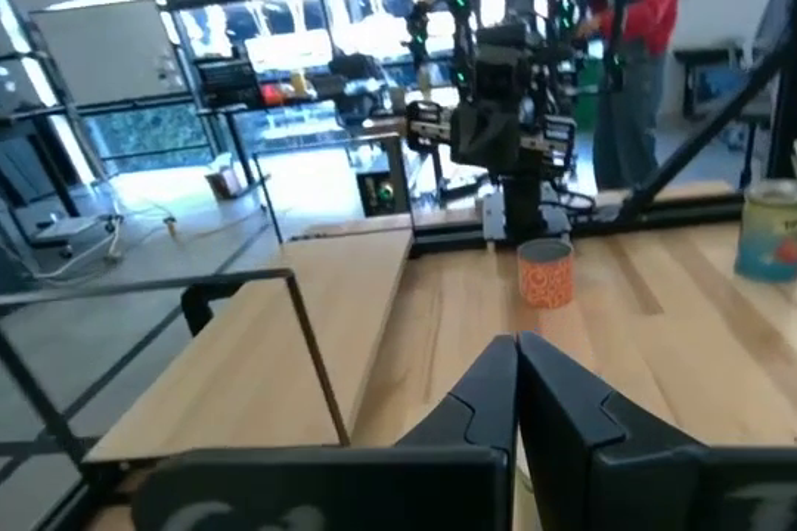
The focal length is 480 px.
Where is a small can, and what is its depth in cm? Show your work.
Pixel: (780, 198)
Edge pixels: (768, 280), (782, 181)
Apparent span = √((782 − 768)² + (280 − 181)²) = 100 px
Physical span ≈ 11.1 cm
Distance = focal length × physical span ÷ apparent span = 480 × 11.1 ÷ 100 = 53.3 cm
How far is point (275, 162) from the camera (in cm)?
421.3
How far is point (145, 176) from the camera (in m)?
4.12
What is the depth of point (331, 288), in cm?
55.2
